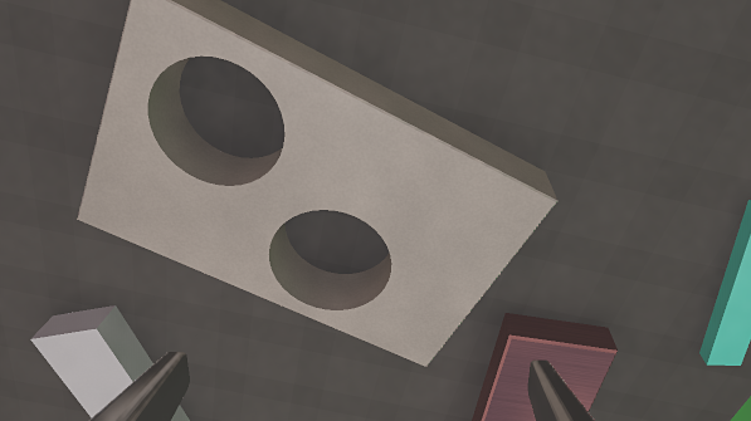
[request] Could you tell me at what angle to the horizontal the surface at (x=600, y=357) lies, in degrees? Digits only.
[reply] 2
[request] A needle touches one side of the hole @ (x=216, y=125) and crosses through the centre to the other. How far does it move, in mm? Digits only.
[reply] 35
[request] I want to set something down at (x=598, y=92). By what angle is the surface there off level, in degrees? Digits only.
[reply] 0
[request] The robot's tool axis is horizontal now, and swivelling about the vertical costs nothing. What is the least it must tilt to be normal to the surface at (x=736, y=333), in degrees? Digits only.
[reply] 90
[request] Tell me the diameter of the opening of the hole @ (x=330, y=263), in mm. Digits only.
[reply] 36
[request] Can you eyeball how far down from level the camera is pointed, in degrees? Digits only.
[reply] 59
